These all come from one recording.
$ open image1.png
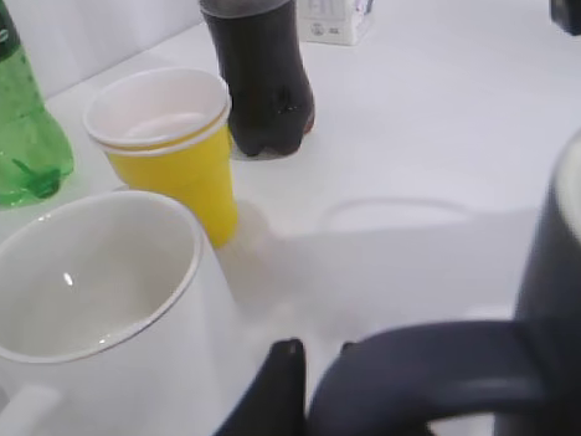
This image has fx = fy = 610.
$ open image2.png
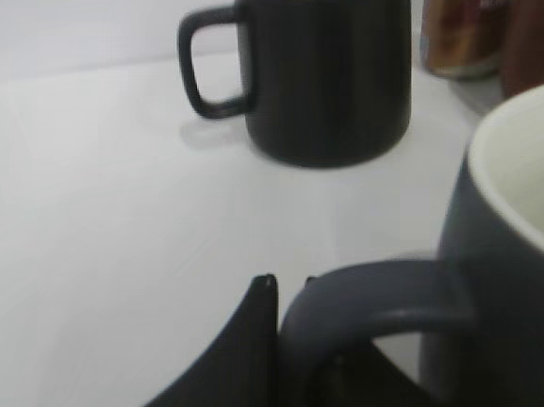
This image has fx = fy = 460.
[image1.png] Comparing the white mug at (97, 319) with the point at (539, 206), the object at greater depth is the point at (539, 206).
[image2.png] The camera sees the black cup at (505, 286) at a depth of 7.3cm.
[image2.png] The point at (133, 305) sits 17.5cm from the camera.
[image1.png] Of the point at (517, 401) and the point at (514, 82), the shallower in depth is the point at (517, 401).
